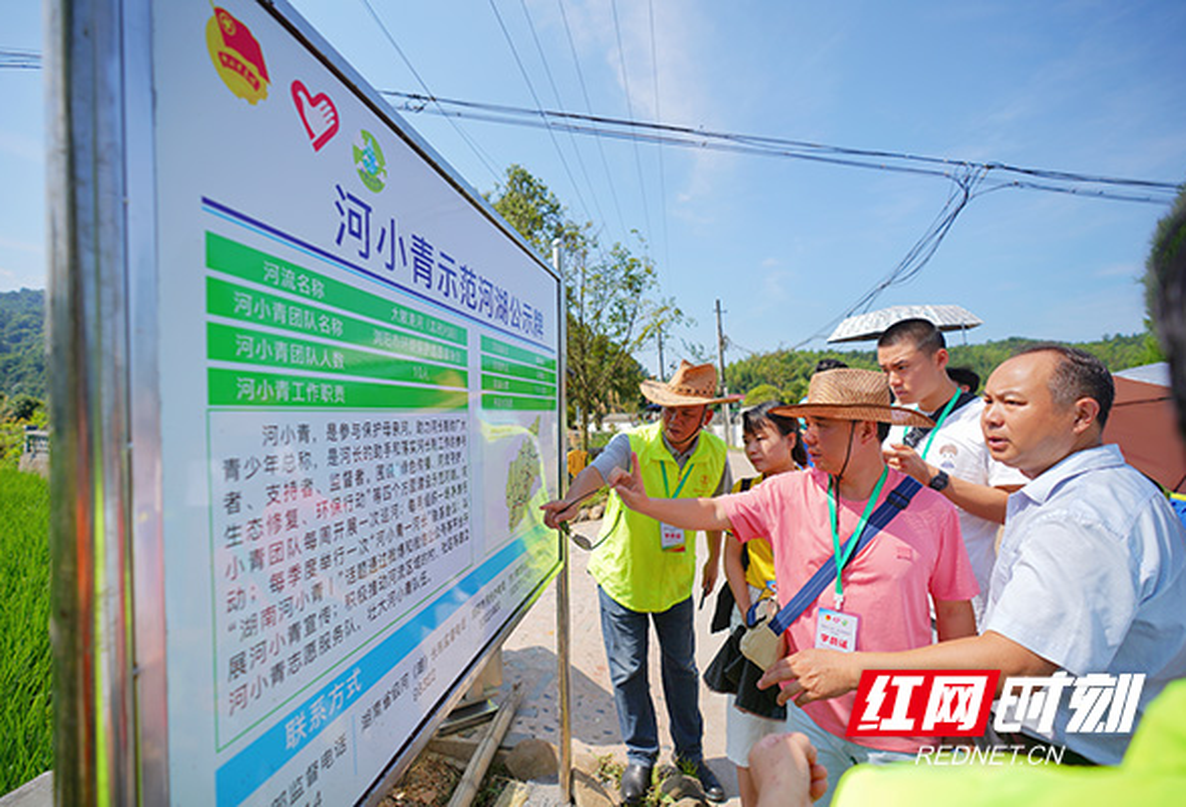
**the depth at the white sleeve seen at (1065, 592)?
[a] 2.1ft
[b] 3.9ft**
[b]

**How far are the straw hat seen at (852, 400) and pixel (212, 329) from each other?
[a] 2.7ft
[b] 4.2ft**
[b]

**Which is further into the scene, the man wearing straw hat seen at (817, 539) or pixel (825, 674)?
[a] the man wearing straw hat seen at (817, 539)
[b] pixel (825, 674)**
[a]

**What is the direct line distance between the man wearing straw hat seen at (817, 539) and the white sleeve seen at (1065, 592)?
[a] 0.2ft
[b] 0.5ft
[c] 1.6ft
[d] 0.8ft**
[c]

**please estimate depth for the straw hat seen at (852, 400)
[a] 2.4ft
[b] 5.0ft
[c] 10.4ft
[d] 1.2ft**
[b]

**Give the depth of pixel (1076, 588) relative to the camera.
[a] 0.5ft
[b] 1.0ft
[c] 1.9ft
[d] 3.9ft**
[d]

